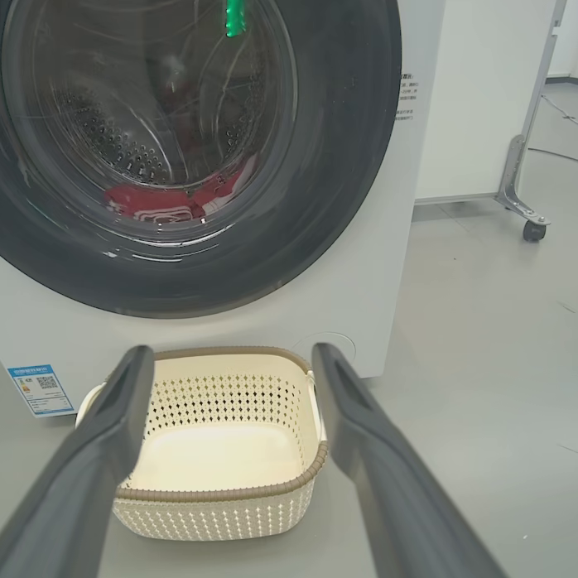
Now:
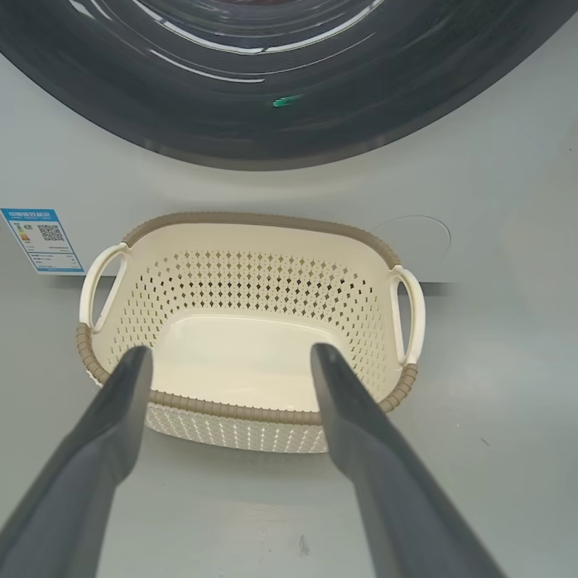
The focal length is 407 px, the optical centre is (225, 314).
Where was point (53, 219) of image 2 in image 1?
[49, 371]
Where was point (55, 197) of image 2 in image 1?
[49, 353]
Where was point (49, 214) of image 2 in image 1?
[46, 368]
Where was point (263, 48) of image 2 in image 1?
[189, 242]
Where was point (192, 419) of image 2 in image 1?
[165, 507]
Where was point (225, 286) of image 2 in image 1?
[190, 406]
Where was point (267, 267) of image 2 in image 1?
[220, 385]
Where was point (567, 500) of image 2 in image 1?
[491, 541]
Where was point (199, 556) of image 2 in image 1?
out of view
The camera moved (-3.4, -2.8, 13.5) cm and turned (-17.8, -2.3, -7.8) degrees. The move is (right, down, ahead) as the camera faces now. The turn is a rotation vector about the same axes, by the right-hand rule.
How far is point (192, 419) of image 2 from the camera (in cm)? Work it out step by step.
In image 1: (165, 507)
Lens distortion: small
With the camera's turn undone = (165, 507) rotated by (17.8, 2.3, 7.8) degrees = (171, 360)
Parallax in y = 360 - 419 = -59 px
Pixels from centre = 360 - 314 = 46 px
Depth = (focal length * move down - pixels from centre * move ahead) / parallax = (407 * (-2.8) - 46 * 13.5) / (-59) = (-1139.6 - 621) / (-59) = -1760.6 / (-59) = 29.8 cm
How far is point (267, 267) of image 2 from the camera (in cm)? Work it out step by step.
In image 1: (220, 385)
Lens distortion: small
With the camera's turn undone = (220, 385) rotated by (17.8, 2.3, 7.8) degrees = (235, 258)
Parallax in x = 235 - 267 = -32 px
Pixels from centre = 235 - 225 = 10 px
Depth = (focal length * move right - pixels from centre * move ahead) / parallax = (407 * (-3.4) - 10 * 13.5) / (-32) = (-1383.8 - 135) / (-32) = -1518.8 / (-32) = 47.5 cm
